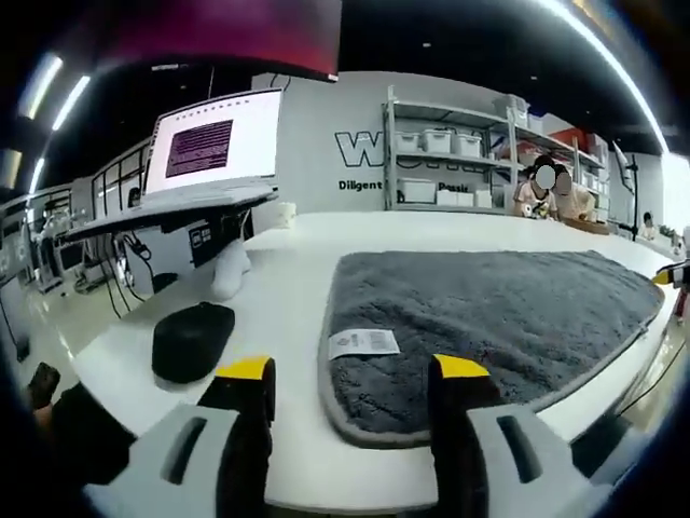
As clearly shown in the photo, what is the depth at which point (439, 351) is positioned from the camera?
15.1cm

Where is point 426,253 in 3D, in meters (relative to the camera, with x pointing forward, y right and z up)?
(0.394, 0.138, 0.009)

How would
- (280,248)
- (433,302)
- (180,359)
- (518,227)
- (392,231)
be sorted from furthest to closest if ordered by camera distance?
(518,227) → (392,231) → (280,248) → (433,302) → (180,359)

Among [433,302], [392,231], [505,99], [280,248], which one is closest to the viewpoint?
[433,302]

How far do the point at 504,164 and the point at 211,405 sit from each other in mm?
2893

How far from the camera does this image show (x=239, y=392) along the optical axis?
72mm

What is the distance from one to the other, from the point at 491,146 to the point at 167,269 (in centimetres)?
424.0

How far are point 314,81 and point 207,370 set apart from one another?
3301mm

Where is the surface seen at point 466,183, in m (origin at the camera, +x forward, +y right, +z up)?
(2.724, 1.607, 1.020)

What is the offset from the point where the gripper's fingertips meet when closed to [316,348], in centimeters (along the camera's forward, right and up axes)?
(4.4, -2.3, -2.0)

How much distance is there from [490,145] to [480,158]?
908 mm

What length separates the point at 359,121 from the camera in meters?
2.536

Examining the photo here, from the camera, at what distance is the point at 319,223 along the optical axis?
790 mm

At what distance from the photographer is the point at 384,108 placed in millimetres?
2420

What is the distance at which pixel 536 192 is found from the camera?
1292mm

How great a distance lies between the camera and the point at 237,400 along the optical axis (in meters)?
0.066

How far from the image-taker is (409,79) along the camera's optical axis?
91.54 inches

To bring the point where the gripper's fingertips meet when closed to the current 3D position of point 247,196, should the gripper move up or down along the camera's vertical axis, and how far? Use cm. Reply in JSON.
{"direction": "up", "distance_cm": 11.6}

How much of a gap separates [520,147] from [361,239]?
375.0cm

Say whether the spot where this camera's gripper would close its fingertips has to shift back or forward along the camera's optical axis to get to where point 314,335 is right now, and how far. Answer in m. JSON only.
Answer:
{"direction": "forward", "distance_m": 0.062}

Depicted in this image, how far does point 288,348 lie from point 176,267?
221.7 cm

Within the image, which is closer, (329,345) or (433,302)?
(329,345)

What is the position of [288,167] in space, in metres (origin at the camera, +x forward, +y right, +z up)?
(2.680, -0.780, 1.154)

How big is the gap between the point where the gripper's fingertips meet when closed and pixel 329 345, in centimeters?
4.8

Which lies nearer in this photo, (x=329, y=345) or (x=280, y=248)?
(x=329, y=345)

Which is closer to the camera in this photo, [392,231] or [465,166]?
[392,231]

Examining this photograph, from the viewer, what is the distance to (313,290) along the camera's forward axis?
27.2cm
